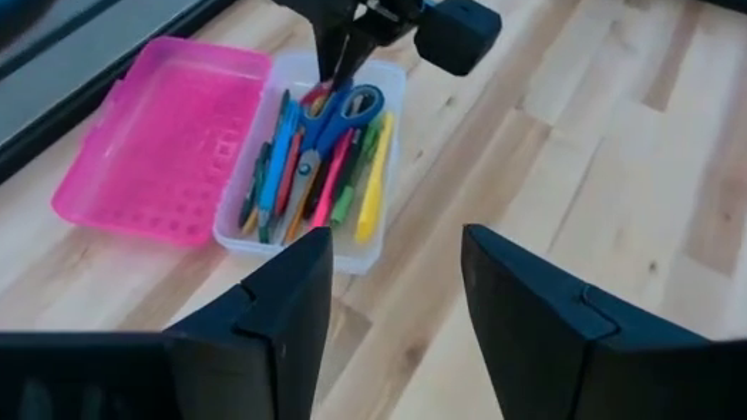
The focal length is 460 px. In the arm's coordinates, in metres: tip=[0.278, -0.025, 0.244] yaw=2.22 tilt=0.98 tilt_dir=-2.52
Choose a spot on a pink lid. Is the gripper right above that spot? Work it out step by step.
Pink lid: at (150, 171)
Going straight down, the gripper lands at: (357, 414)
Error right in the picture ≈ -0.193 m
Error up in the picture ≈ 0.199 m
Picture right, in the arm's axes = (cos(yaw), sin(yaw)) = (cos(2.22), sin(2.22)) = (-0.605, 0.797)
Picture up, in the arm's axes = (-sin(yaw), cos(yaw)) = (-0.797, -0.605)
Move = error right × picture right + error up × picture up = -0.193 × (-0.605, 0.797) + 0.199 × (-0.797, -0.605) = (-0.042, -0.274) m
New position = tip + move = (0.278, -0.025) + (-0.042, -0.274) = (0.236, -0.299) m
Length of the move = √((-0.042)² + (-0.274)²) = 0.277 m
Lined up (within 0.02 m)? 0.277 ≥ 0.02, so no
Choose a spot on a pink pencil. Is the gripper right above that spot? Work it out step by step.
Pink pencil: at (323, 207)
Going straight down, the gripper lands at: (357, 414)
Error right in the picture ≈ -0.030 m
Error up in the picture ≈ 0.156 m
Picture right, in the arm's axes = (cos(yaw), sin(yaw)) = (cos(2.22), sin(2.22)) = (-0.605, 0.797)
Picture up, in the arm's axes = (-sin(yaw), cos(yaw)) = (-0.797, -0.605)
Move = error right × picture right + error up × picture up = -0.030 × (-0.605, 0.797) + 0.156 × (-0.797, -0.605) = (-0.106, -0.118) m
New position = tip + move = (0.278, -0.025) + (-0.106, -0.118) = (0.172, -0.143) m
Length of the move = √((-0.106)² + (-0.118)²) = 0.159 m
Lined up (within 0.02 m)? 0.159 ≥ 0.02, so no
